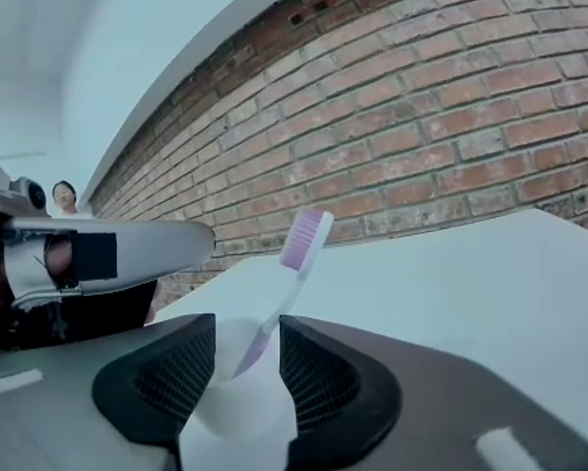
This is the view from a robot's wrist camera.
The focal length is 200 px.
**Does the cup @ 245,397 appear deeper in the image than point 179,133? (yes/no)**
No.

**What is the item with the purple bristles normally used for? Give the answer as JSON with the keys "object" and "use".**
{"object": "toothbrush", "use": "cleaning teeth"}

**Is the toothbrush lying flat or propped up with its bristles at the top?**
It is propped up at a slant with its bristles at the top.

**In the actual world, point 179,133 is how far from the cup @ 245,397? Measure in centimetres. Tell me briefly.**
83.2 cm or so.

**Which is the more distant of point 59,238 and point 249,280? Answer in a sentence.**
That's point 249,280.

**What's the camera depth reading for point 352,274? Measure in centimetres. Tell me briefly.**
About 38.3 cm.

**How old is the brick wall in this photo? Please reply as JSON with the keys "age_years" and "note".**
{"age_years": null, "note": "The photo can't show how old the brick wall is."}

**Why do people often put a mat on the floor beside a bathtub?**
It soaks up drips and helps keep people from slipping when they step out with wet feet.

